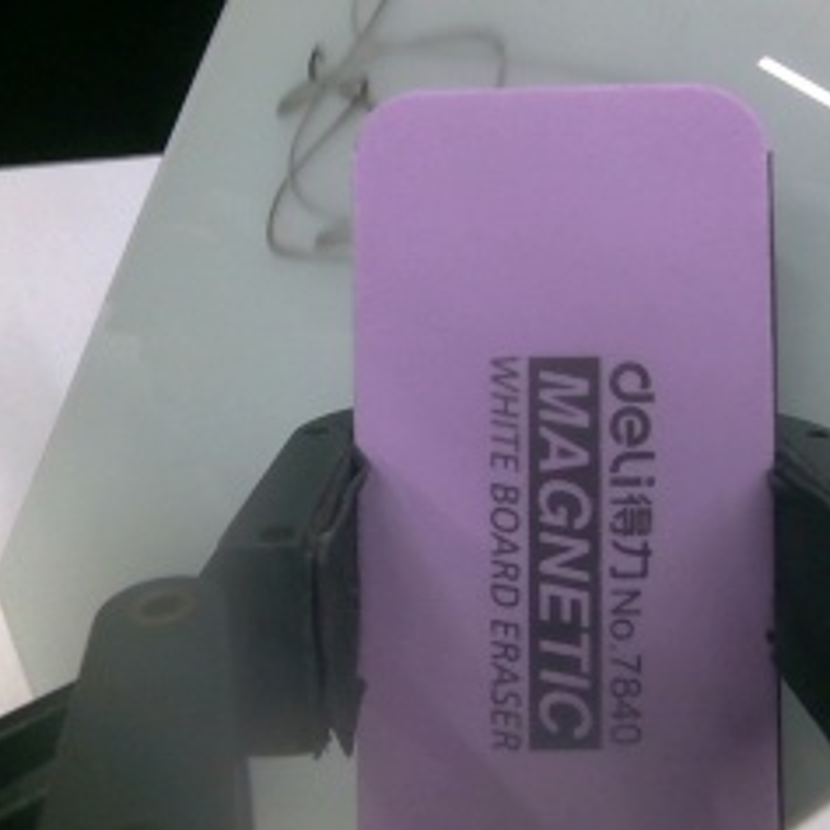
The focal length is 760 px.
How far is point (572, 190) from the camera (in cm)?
8.7
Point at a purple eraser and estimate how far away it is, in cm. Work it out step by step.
Pixel: (569, 709)
Edges: (369, 466), (768, 463)
Size in pixels = sqrt((768 - 369)**2 + (466 - 463)**2) = 399 px
Actual size ~ 4.6 cm
Depth = focal length * actual size / size in pixels = 760 * 4.6 / 399 = 8.8 cm
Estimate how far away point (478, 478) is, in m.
0.089
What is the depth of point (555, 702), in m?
0.088
